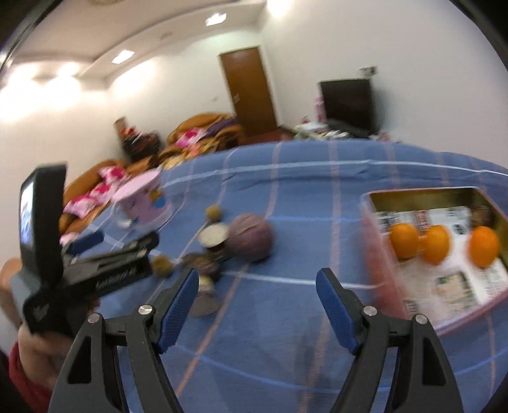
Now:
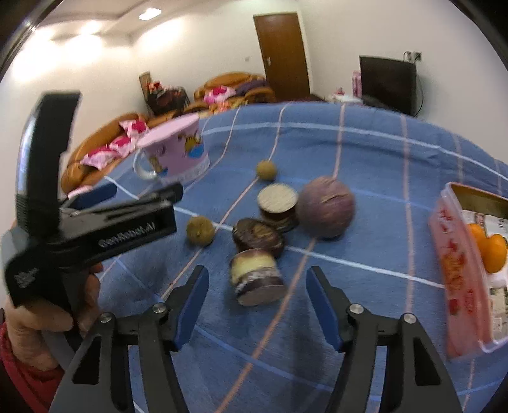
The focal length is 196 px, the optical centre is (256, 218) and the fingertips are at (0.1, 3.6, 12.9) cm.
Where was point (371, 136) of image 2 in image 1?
[302, 167]
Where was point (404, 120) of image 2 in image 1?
[333, 145]
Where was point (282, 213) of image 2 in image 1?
[216, 246]
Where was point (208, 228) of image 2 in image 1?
[167, 263]
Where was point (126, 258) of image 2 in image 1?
[113, 294]
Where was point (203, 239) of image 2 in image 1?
[164, 271]
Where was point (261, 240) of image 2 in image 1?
[201, 268]
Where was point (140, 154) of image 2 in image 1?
[115, 206]
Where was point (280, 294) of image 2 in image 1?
[216, 307]
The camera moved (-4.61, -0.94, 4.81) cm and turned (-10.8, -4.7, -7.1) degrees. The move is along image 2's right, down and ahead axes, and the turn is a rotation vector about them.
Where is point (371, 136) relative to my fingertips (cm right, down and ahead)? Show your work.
Match in image 1: (302, 167)
Lens distortion: too large to triangulate
Depth by eye ~ 19.9 cm
Right of the camera ~ 14.6 cm
Down from the camera ~ -10.4 cm
Offset = (right, down, depth) - fingertips = (14.6, -10.4, 19.9) - (0.1, 3.6, 12.9) = (14.5, -14.0, 7.0) cm
Is that point where the fingertips would close? no
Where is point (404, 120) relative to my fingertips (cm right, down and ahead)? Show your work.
Match in image 1: (333, 145)
Lens distortion: too large to triangulate
Depth by eye ~ 18.0 cm
Right of the camera ~ 19.9 cm
Down from the camera ~ -13.1 cm
Offset = (right, down, depth) - fingertips = (19.9, -13.1, 18.0) - (0.1, 3.6, 12.9) = (19.8, -16.7, 5.1) cm
Is that point where the fingertips would close? no
